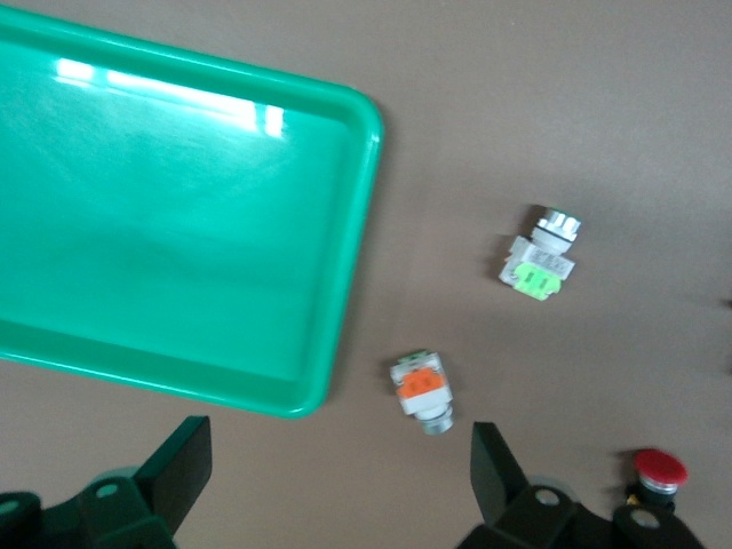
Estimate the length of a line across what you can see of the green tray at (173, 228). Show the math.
Real size ~ 25.1 cm
Edge pixels: (123, 383), (196, 52)
Size in the image = sqrt((196 - 123)**2 + (383 - 52)**2) = 339 px
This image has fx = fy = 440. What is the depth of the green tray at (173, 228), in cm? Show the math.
Depth = focal length * real size / size in the image = 440 * 25.1 / 339 = 32.6 cm
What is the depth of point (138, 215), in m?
0.332
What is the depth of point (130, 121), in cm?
31.2
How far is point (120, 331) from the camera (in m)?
0.362
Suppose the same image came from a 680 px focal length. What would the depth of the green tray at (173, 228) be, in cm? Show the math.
Depth = focal length * real size / size in the image = 680 * 25.1 / 339 = 50.3 cm
